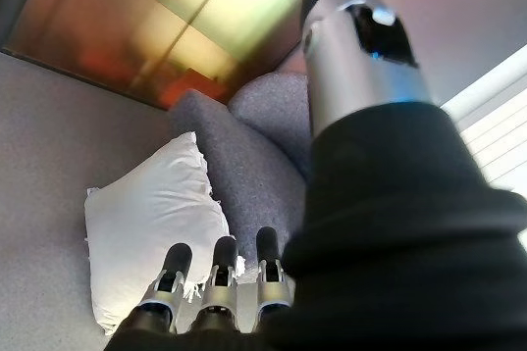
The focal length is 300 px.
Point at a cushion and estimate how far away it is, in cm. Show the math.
Location: (150, 226)
Edges: (88, 258), (219, 204)
Apparent size = sqrt((219 - 88)^2 + (258 - 204)^2) = 142 px
Real size: about 33.3 cm
Depth = focal length * real size / apparent size = 300 * 33.3 / 142 = 70.4 cm
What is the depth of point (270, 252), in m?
0.129
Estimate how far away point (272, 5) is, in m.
1.299
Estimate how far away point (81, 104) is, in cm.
108.3
